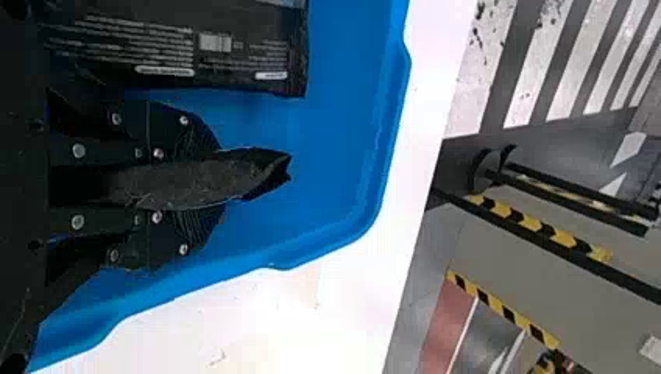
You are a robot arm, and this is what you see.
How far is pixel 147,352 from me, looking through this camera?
Around 0.248 m.
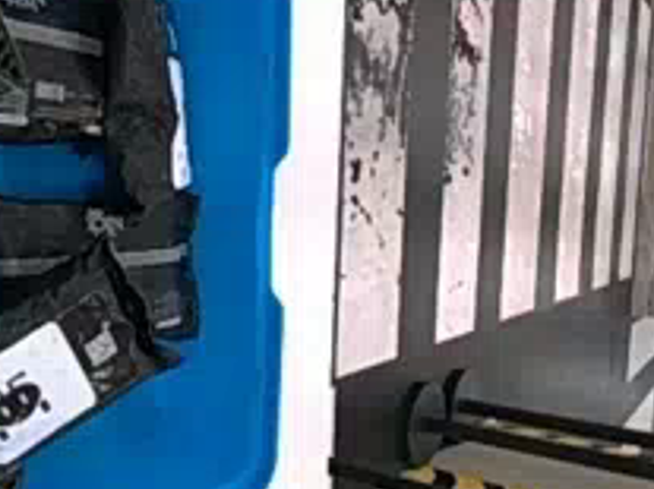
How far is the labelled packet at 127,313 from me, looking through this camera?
Around 0.318 m.
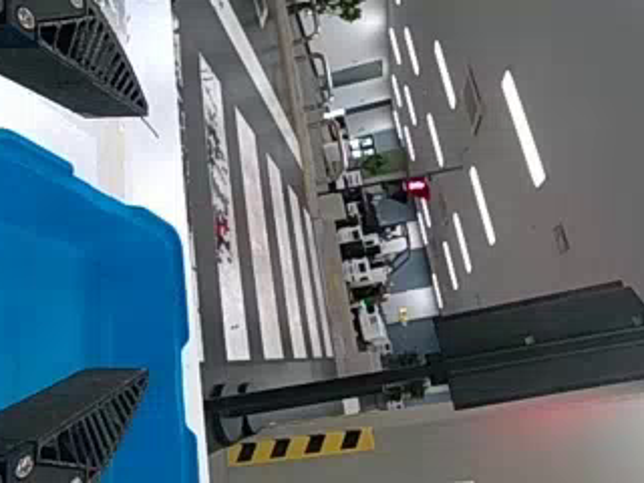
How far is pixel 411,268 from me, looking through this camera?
Around 10.926 m.
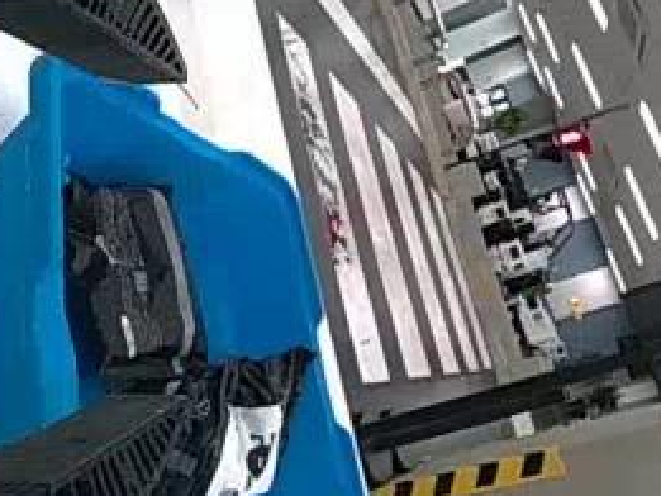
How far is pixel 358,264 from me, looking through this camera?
Around 3.188 m.
